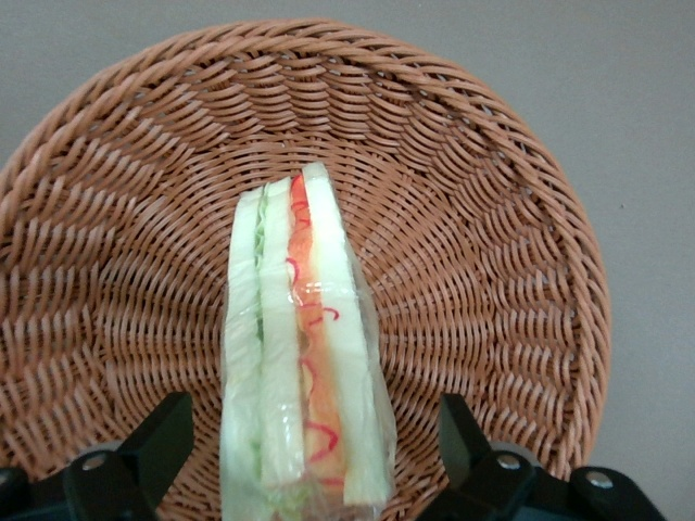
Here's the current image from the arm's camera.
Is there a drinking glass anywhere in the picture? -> No, there isn't.
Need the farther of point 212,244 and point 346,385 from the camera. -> point 212,244
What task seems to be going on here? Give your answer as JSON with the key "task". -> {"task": "picking up or placing an item of food with a gripper"}
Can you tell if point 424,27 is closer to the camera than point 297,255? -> no
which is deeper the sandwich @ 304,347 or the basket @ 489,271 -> the basket
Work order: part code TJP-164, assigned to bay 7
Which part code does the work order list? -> TJP-164
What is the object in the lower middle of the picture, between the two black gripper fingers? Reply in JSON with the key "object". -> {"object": "wrapped sandwich"}
